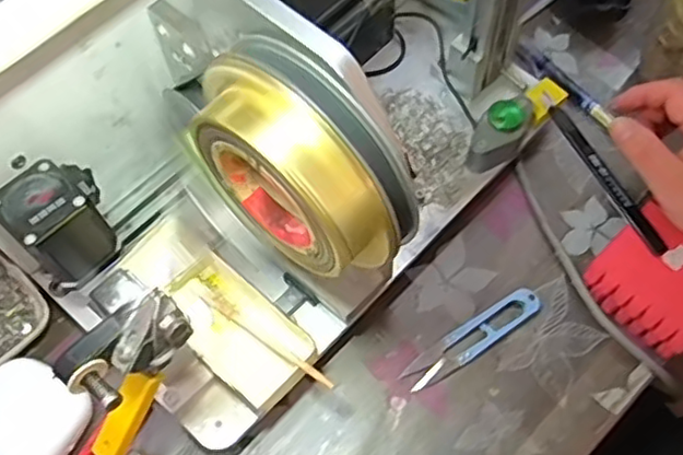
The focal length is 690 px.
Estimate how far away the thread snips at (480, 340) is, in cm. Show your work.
Edge pixels: (409, 389), (540, 298)
Real span ≈ 10.4 cm
Apparent span = √((540 − 409)² + (389 − 298)²) = 160 px
Depth = focal length × real span ÷ apparent span = 690 × 10.4 ÷ 160 = 44.9 cm
